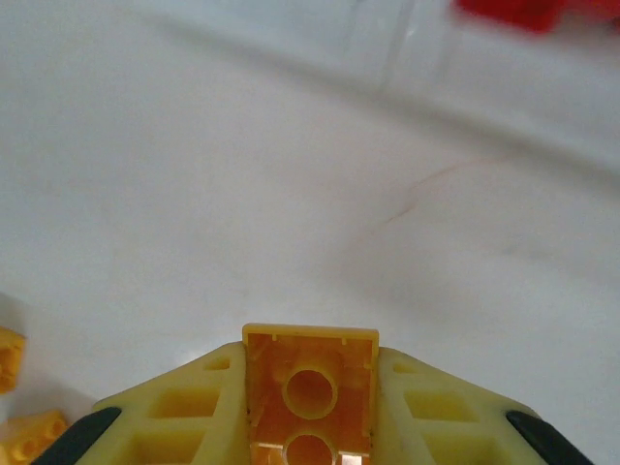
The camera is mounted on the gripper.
Tell which is farther away: point (529, 355) or the yellow-orange lego at (310, 383).
=> point (529, 355)
Is point (72, 368) set back farther from the camera than point (479, 141)? Answer yes or no.
=> yes
Depth of point (317, 367) from the viewer? Give it in cm. Roughly is fine. Leave out the unit.
=> 8
Looking at this photo, what's the depth of point (185, 379)? Give it in cm. Roughly is fine. Leave out the unit.
=> 7
So how far away from us is point (470, 336) in this picture? Give it in cm. Roughly is fine. Leave out the unit.
=> 16
From this vantage point, how far off is point (47, 388)? Give it in cm. Roughly is fine. Leave out the unit.
=> 21
